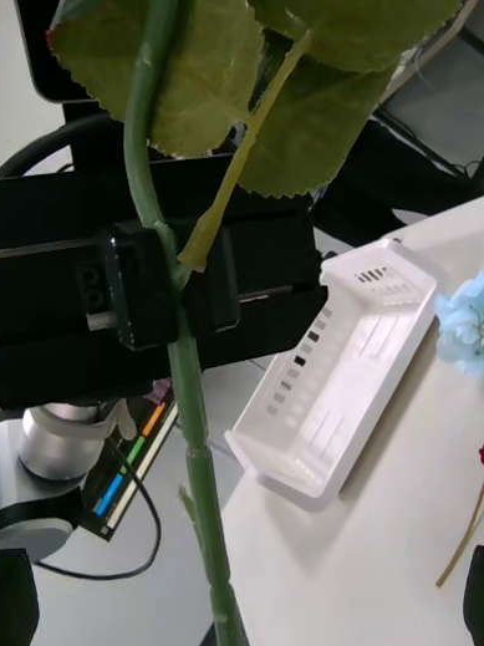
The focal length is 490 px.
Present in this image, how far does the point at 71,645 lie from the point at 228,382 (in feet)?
4.966

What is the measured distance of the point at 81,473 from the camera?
423 mm

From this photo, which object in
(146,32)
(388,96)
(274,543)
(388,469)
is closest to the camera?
(146,32)

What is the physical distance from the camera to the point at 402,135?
2.499 meters

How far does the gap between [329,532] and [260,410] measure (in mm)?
273

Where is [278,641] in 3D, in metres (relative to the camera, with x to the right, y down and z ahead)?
(0.044, 0.386, 0.589)

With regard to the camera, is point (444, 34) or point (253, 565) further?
point (444, 34)

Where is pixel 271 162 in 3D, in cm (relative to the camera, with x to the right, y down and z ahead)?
(0.6, -3.2, 9.7)

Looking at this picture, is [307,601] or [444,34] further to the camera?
[444,34]

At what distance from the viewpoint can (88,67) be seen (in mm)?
91

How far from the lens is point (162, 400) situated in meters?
2.089

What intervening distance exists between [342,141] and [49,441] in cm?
36.5

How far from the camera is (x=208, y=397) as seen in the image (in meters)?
2.399

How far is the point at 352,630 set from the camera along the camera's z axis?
1.588ft

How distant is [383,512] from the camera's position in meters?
0.543

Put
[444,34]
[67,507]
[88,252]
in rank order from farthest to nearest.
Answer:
[444,34] > [67,507] > [88,252]

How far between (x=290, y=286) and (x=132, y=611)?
2.769 m

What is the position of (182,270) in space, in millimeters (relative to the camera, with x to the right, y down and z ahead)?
(-10, -9, 86)

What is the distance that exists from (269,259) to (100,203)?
5.4cm

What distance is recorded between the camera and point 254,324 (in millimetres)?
156

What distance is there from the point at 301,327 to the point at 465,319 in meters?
0.369

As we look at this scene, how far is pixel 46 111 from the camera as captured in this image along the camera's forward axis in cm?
228.9

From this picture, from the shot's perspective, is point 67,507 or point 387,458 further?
point 387,458
